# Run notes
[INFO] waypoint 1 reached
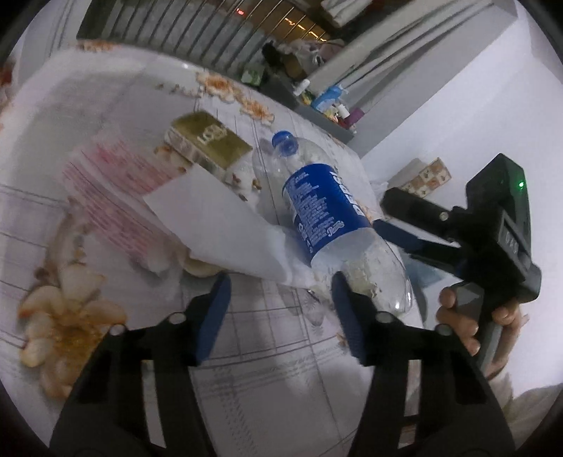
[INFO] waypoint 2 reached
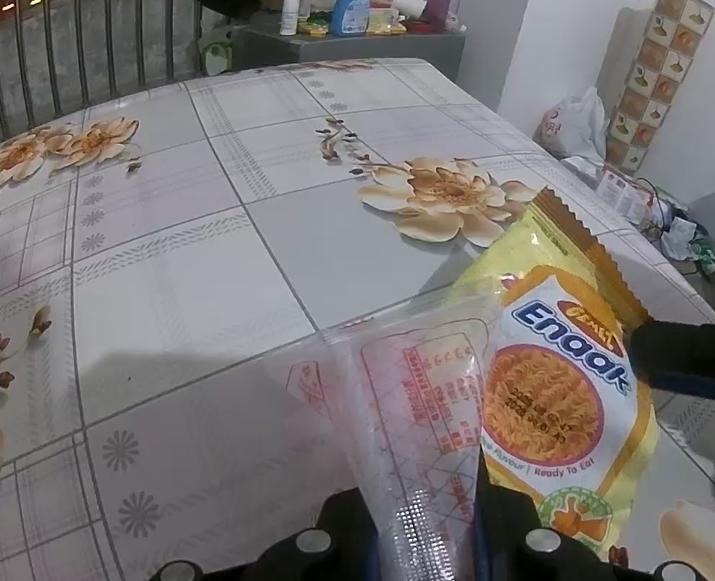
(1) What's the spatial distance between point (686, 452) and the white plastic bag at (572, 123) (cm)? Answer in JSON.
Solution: {"estimate_cm": 143.0}
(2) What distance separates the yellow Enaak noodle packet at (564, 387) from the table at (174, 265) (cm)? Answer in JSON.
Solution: {"estimate_cm": 16.8}
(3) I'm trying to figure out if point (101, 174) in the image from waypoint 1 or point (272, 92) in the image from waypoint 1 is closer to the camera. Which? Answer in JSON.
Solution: {"estimate": "point (101, 174) in the image from waypoint 1"}
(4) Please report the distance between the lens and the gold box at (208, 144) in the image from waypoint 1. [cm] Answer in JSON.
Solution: {"estimate_cm": 16.9}
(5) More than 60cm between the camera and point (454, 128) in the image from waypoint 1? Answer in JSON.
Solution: {"estimate": true}
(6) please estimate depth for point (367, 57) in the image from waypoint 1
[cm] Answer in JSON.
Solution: {"estimate_cm": 104.1}
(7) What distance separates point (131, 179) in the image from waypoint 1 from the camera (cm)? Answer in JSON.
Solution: {"estimate_cm": 13.4}
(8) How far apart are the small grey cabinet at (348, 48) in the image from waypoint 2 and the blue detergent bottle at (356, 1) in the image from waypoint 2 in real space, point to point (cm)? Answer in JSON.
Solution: {"estimate_cm": 12.2}
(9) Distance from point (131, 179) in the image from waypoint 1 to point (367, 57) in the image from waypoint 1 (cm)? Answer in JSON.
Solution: {"estimate_cm": 156.1}
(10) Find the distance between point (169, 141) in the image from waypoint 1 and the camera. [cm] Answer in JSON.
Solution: {"estimate_cm": 17.0}
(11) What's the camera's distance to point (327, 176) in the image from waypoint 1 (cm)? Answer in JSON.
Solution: {"estimate_cm": 18.1}
